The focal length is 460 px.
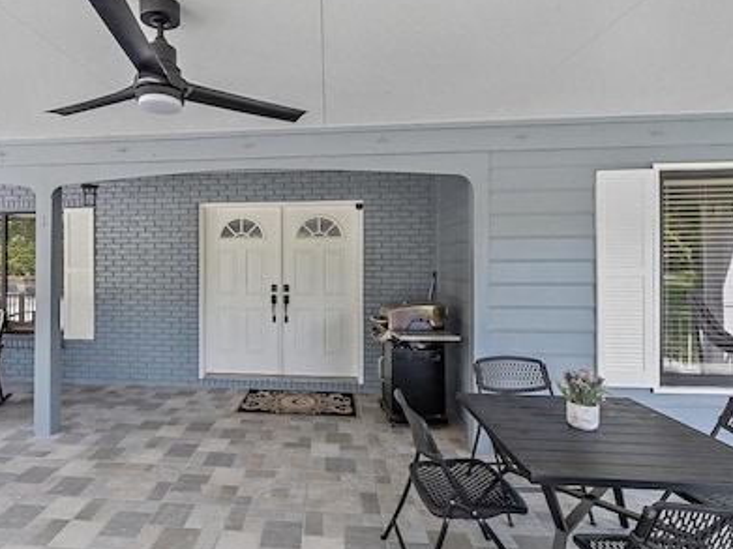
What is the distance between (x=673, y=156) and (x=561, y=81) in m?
1.36

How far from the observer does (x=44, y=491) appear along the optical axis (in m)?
2.73

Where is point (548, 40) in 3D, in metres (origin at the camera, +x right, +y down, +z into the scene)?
(0.86, -1.16, 2.41)

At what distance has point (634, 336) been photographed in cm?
380

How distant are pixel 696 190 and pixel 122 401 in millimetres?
5358

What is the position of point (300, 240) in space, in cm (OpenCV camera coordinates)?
(-80, -40, 522)

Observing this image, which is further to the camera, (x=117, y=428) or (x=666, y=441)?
(x=117, y=428)

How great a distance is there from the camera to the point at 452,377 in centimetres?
462

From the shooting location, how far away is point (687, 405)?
12.7ft

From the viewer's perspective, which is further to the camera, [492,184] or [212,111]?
[492,184]

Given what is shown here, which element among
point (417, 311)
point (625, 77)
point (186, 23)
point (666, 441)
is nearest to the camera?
point (186, 23)

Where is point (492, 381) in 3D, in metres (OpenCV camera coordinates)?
(0.78, 0.69, 3.28)

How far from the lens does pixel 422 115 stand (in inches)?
137

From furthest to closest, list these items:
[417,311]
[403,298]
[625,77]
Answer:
[403,298] > [417,311] > [625,77]

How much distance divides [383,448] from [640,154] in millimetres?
2932

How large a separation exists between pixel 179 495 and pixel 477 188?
3022 mm

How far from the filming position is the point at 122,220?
16.4 ft

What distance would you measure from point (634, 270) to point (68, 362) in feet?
18.7

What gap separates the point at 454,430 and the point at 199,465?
220cm

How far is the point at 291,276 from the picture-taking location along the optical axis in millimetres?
5233

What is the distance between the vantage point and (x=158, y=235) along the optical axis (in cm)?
503

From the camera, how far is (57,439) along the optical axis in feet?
11.5

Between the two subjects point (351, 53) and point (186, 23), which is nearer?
point (186, 23)
